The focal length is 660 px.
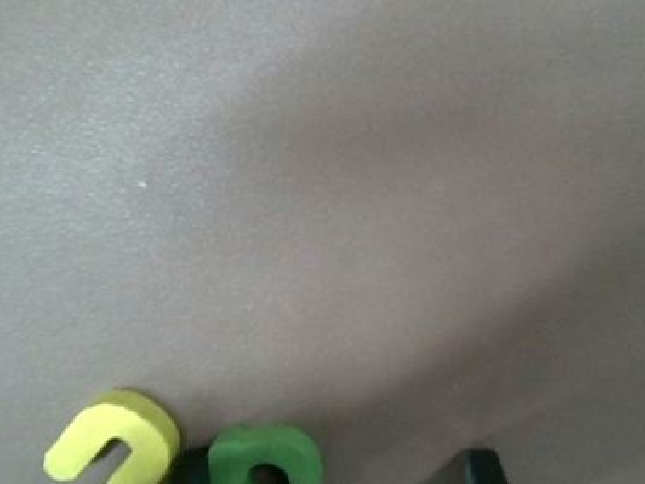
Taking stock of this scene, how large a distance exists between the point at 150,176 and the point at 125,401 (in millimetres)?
50

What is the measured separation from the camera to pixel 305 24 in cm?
13.7

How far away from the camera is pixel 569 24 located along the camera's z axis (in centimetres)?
13.2

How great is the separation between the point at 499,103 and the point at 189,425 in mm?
100

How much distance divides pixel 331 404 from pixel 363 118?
0.064 meters

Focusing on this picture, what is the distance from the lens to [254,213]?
14.4 cm

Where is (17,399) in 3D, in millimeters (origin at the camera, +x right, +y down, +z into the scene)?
(-69, 36, 156)

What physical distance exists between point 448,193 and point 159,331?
0.071 m

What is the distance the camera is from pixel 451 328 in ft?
0.475

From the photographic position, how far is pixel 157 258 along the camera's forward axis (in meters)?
0.148

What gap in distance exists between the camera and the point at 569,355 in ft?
0.471

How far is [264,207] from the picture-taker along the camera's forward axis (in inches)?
5.66

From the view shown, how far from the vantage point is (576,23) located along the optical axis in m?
0.132

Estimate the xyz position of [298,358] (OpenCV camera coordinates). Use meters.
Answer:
(-0.005, 0.026, 0.149)

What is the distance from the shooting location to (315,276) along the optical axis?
14.5cm

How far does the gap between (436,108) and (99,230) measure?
77mm

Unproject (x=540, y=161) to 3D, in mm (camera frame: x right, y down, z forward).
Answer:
(47, -17, 137)
